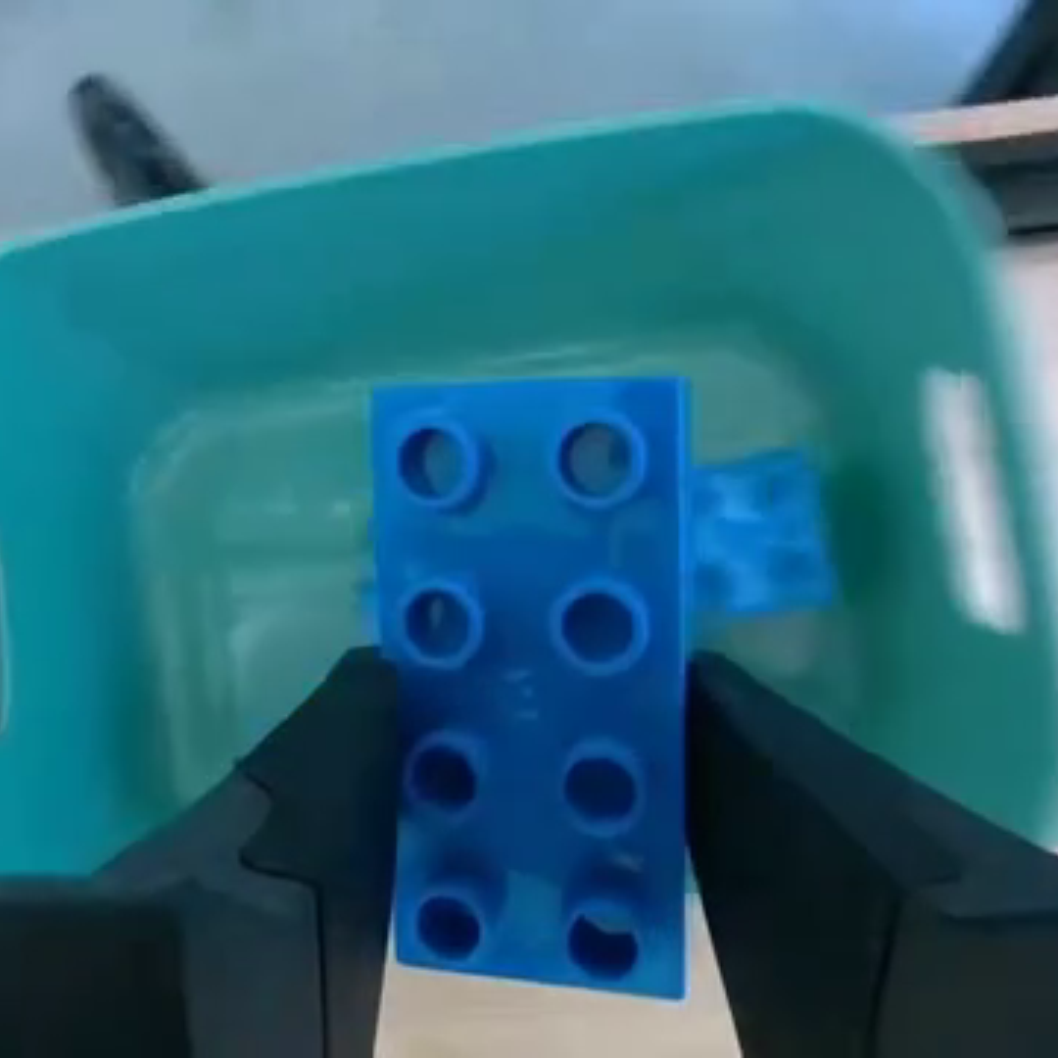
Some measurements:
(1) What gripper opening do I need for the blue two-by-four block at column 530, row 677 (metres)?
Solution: around 0.028 m
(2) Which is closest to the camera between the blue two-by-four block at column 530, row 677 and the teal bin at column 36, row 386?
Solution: the blue two-by-four block
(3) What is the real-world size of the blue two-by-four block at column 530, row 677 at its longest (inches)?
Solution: around 2.4 in
